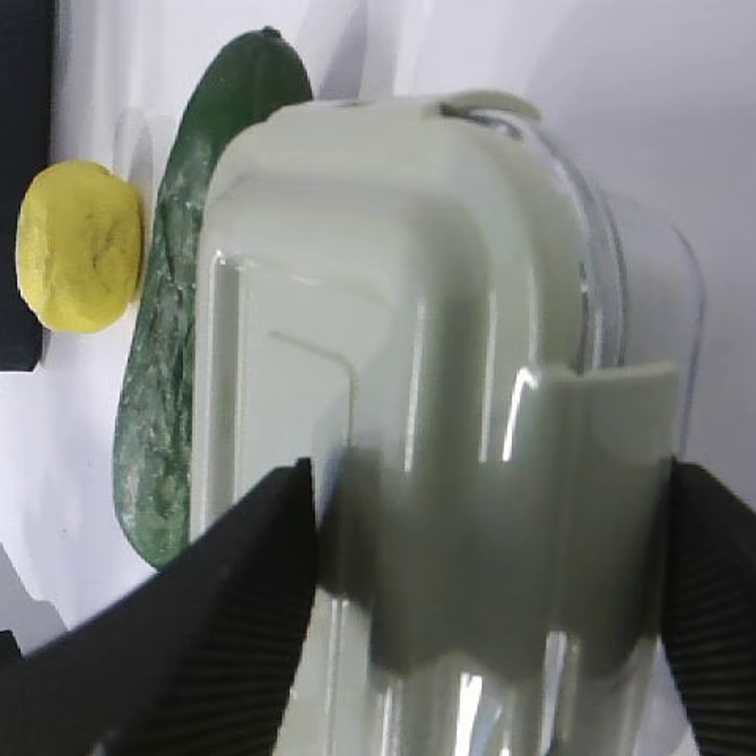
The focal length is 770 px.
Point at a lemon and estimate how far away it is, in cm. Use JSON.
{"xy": [79, 221], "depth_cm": 30.1}
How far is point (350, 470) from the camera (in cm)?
10.9
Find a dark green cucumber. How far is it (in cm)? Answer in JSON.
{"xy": [257, 74], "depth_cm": 19.4}
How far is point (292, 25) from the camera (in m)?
0.235
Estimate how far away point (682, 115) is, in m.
0.142
